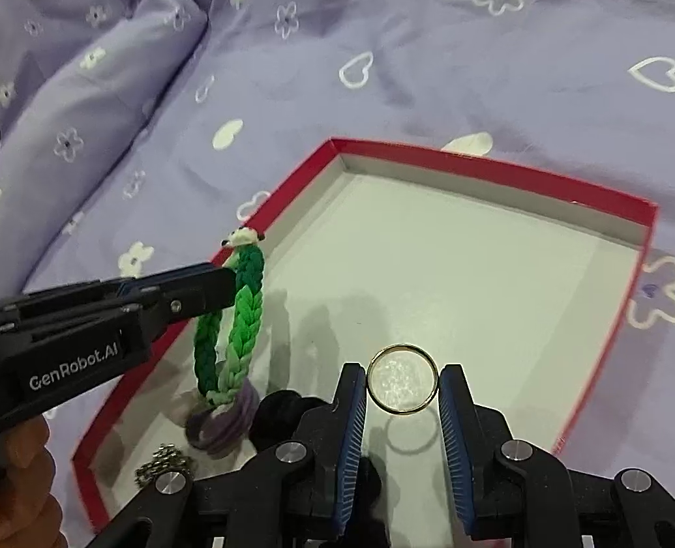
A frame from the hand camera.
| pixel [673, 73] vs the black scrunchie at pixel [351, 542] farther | pixel [673, 73] |
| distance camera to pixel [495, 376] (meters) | 0.15 |
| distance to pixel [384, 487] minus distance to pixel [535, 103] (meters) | -0.07 |
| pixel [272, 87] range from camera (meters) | 0.37 |
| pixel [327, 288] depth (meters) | 0.22 |
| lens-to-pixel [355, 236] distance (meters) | 0.24 |
